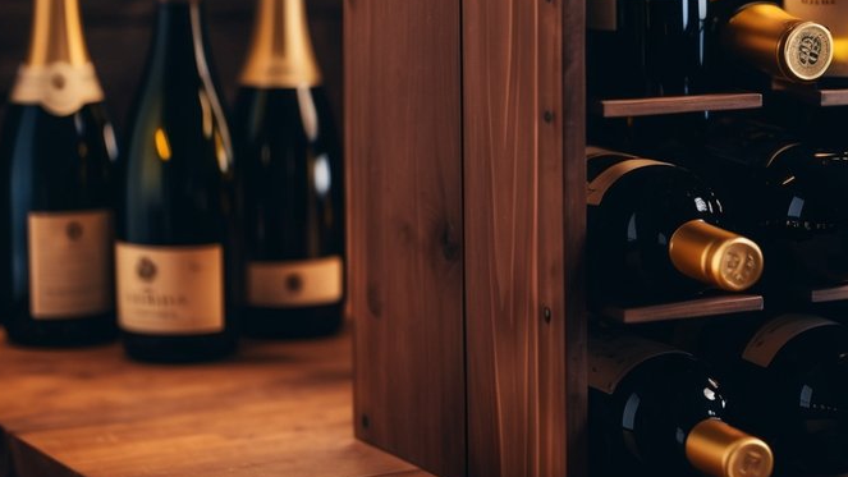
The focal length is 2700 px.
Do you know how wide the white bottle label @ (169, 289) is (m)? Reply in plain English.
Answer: Something like 0.08 metres.
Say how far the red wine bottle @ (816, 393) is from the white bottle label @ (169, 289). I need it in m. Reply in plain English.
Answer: About 0.54 metres.
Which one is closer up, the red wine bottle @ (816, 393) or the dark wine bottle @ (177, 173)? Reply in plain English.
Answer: The red wine bottle is in front.
